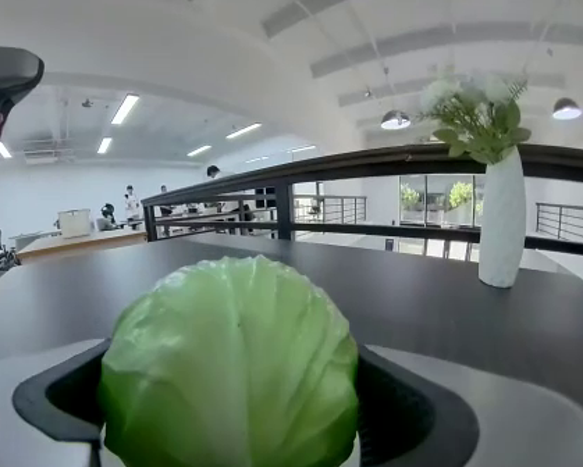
Measured from the camera, is the cabbage at (230, 370) farther than the spot at (120, 257)? (yes/no)
No.
Does the spot at (291, 423) appear deeper in the image than the spot at (185, 109)? (yes/no)
No.
depth from camera for the spot at (359, 70)
Answer in meters. Answer in a sentence.
Seen from the camera, the spot at (359, 70) lies at a depth of 3.82 m.
Which is the closer of the two, the spot at (284, 127) or the spot at (149, 193)? Answer in a sentence.
Of the spot at (284, 127) and the spot at (149, 193), nearest the camera position is the spot at (284, 127).
The spot at (214, 113) is how far from the camera? Answer in meters. Answer in a sentence.
The estimated depth of the spot at (214, 113) from the camera is 4.78 m.
